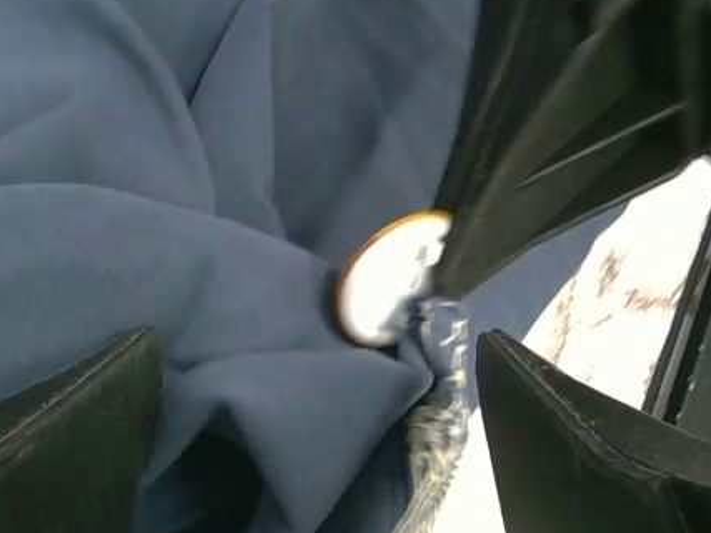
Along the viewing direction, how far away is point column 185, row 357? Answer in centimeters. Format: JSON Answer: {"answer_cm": 15.2}
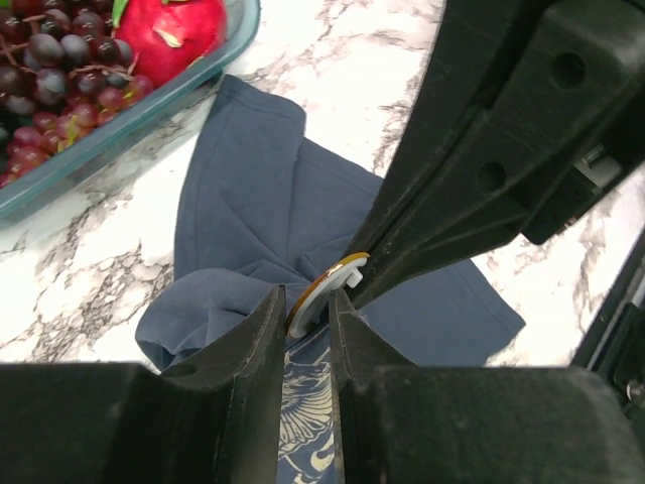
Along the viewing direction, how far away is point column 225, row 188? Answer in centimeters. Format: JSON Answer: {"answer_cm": 38.2}
